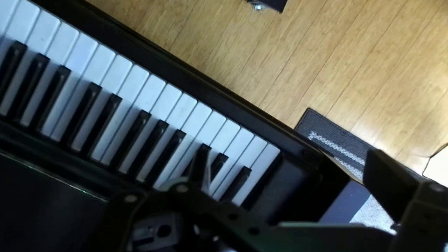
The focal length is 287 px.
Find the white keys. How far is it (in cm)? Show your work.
Position in the image: (151, 93)
Edge pixels: (107, 164), (159, 77)
Apparent size = sqrt((159 - 107)**2 + (164 - 77)**2) = 101 px
Physical size ~ 14.3 cm
Depth = focal length * physical size / apparent size = 287 * 14.3 / 101 = 40.6 cm
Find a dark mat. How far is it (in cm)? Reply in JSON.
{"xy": [335, 139], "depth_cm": 123.5}
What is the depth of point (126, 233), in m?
0.090
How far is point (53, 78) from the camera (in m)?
0.358
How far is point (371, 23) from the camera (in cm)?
115.6
